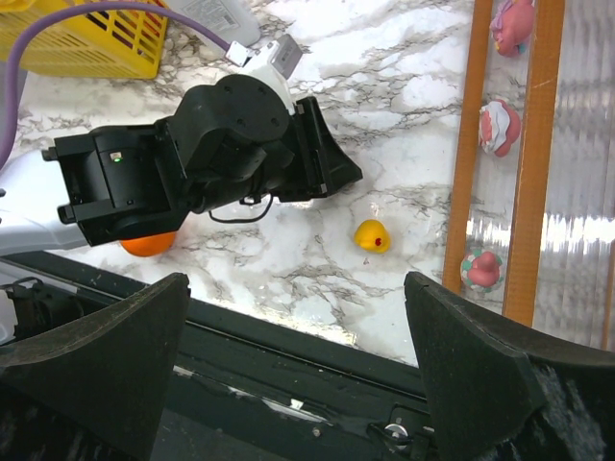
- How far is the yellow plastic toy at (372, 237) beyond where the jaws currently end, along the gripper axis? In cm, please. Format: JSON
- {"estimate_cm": 18.6}
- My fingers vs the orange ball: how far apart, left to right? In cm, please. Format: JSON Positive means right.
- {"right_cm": -21.8}
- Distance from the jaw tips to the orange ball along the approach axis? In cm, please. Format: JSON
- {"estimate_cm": 23.6}
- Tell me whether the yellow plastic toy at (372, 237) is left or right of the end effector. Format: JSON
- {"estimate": "right"}
